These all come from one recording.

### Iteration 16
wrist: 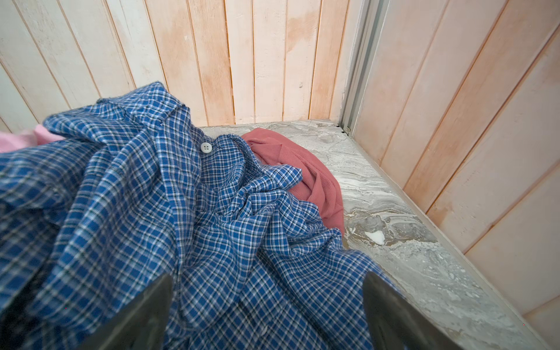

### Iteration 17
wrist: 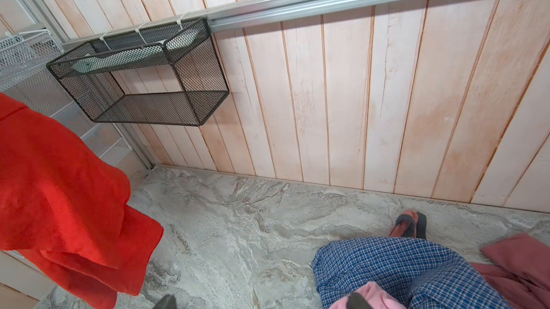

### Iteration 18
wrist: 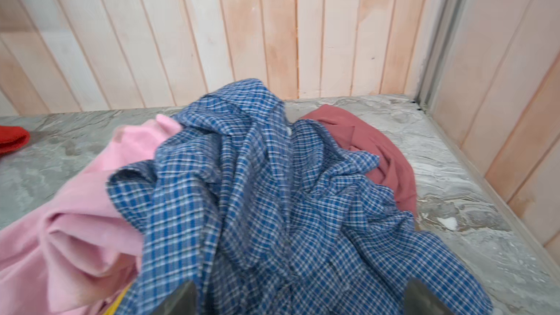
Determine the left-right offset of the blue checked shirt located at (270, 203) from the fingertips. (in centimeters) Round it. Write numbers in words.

two centimetres left

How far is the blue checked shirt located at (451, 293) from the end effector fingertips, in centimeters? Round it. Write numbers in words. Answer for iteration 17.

twenty-eight centimetres

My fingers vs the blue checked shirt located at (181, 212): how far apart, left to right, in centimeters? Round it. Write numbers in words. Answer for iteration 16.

six centimetres left

